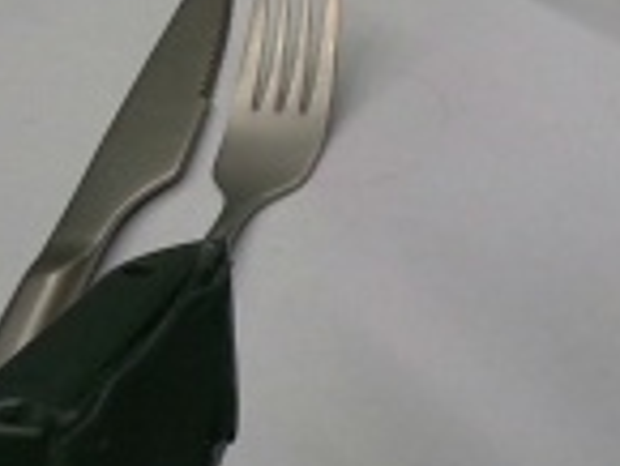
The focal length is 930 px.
camera to point [53, 292] distance pls
(Unit: centimeters) Just the number.
=> 19.3
Next, the distance between point [109, 211] and point [305, 292]. (Unit: centimeters) Just the number.
=> 4.9
what is distance of point [186, 168] to the camera
(Unit: centimeters) Just the number.
=> 21.2
Distance of point [493, 104] from the lens in centimeters? Just the number.
=> 20.4
Estimate how far from the lens point [502, 130] is. (Unit: centimeters) Just the number.
=> 19.8
How much distance separates the camera from point [305, 292] in centimeters? Just the number.
=> 18.0
What's the distance to point [74, 361] from the camera position in centimeters? Just the number.
=> 7.7
I'd like the distance from the camera to point [109, 211]. (Unit: centimeters) Just the number.
=> 20.4
